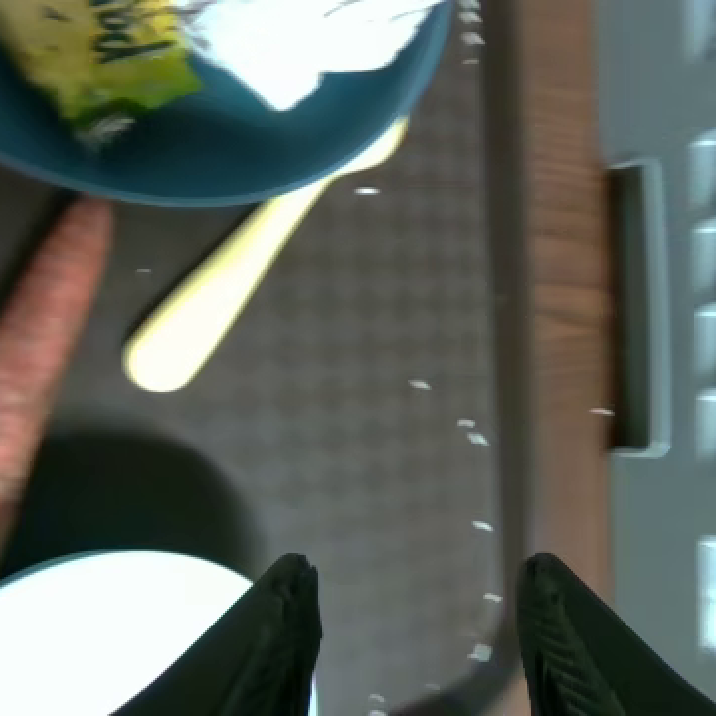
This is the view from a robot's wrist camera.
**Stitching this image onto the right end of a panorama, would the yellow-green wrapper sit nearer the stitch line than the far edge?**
Yes

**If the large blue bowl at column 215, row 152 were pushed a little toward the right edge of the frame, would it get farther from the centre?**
No

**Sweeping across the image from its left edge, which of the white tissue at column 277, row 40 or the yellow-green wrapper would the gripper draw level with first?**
The yellow-green wrapper

